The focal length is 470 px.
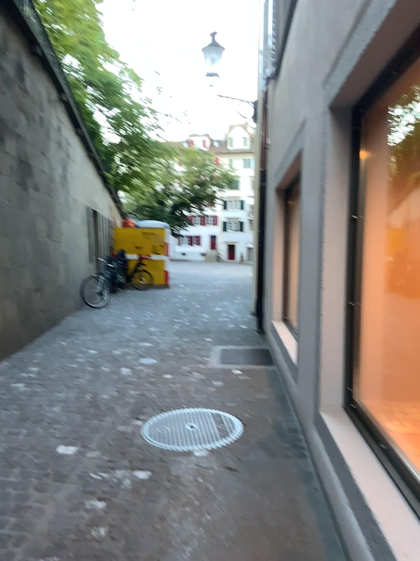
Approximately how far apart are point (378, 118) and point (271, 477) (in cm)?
207

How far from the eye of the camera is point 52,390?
411 centimetres

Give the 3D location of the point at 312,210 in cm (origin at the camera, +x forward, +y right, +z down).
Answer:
(293, 65, -40)

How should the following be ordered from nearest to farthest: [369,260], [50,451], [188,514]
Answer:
1. [188,514]
2. [369,260]
3. [50,451]

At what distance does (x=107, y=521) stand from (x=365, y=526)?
3.91 ft

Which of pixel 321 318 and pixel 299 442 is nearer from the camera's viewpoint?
pixel 321 318

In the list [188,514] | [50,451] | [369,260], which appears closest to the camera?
[188,514]

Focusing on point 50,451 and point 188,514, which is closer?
point 188,514

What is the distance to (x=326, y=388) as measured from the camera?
8.79 feet

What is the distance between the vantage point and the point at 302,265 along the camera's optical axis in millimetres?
3225

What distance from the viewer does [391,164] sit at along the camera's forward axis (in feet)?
8.38

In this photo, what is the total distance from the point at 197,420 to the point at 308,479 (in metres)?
1.12

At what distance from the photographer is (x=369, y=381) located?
2.64 m

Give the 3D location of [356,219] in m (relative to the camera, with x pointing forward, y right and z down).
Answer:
(2.60, 0.83, -0.31)

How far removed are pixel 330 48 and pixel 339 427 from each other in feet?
6.53

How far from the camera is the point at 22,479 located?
8.44 ft

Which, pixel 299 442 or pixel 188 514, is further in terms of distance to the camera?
pixel 299 442

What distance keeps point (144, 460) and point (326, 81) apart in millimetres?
2438

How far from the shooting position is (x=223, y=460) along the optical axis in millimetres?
2834

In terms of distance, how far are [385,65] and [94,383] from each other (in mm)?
3530

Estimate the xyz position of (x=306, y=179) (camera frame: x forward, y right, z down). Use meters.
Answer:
(3.22, 0.67, -0.65)

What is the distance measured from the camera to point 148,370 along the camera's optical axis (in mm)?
4891

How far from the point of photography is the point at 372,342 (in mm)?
2625
